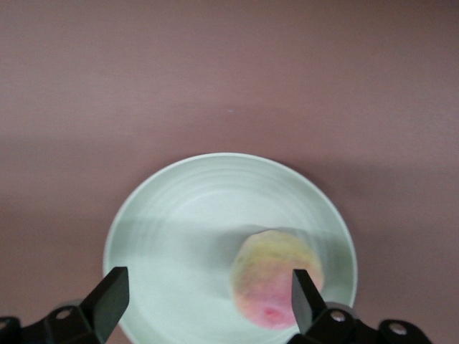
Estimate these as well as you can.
Q1. Still short of the peach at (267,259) after the jaws advance 3 inches straight ahead?
A1. nope

Q2. distance left right from fingers to the plate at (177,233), in inches?
A2. left 1.6 inches

Q3. In which direction and by how much should the end effector translate sideways to align with the peach, in inches?
A3. right 1.5 inches

